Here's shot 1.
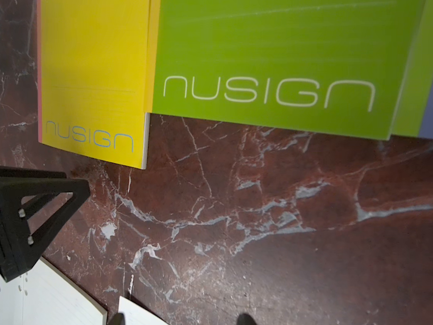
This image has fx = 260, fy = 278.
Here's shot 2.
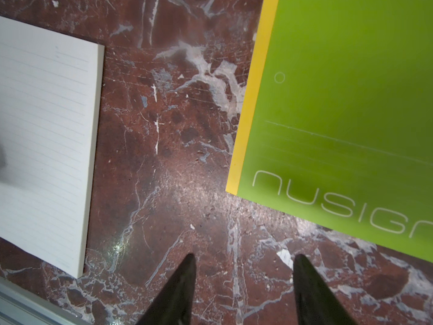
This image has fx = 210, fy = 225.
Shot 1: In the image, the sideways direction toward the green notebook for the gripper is right.
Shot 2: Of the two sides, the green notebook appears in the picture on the right.
